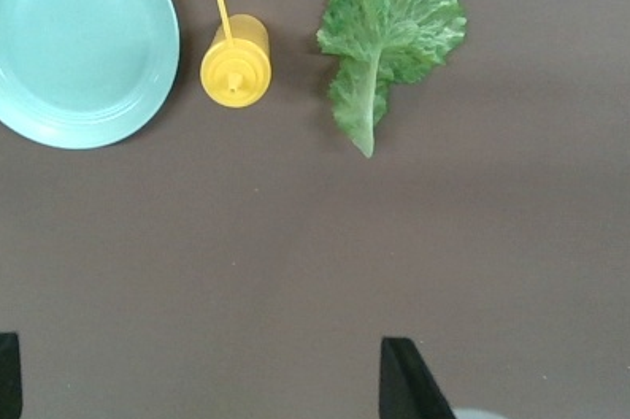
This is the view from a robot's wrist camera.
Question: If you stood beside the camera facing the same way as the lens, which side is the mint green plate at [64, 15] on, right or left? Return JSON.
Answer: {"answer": "left"}

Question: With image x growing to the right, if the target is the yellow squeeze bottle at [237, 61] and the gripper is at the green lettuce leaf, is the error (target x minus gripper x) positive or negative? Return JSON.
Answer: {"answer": "negative"}

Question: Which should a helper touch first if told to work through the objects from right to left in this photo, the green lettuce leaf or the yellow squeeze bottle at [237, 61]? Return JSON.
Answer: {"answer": "the green lettuce leaf"}

